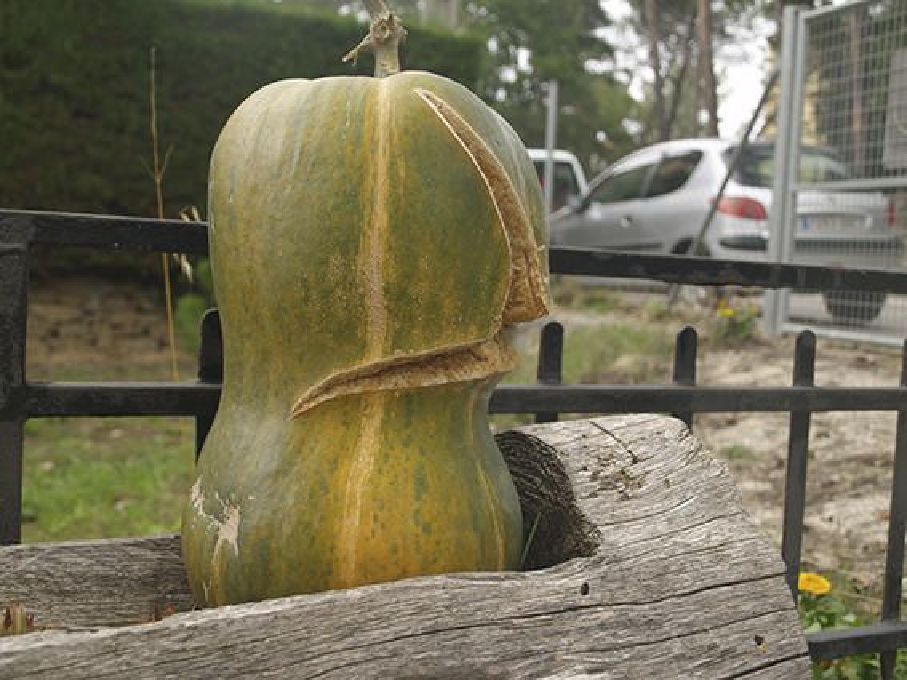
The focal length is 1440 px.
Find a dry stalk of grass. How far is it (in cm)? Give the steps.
Pixel: (157, 191)
Edge pixels: (151, 50), (176, 380)
Apparent span = √((176 − 151)² + (380 − 50)²) = 331 px
True span ≈ 40.0 cm
Distance from the camera = focal length × true span / apparent span = 1440 × 40.0 / 331 = 174.0 cm
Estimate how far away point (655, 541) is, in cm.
137.2
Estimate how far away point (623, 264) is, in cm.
178.2
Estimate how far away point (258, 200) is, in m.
1.317
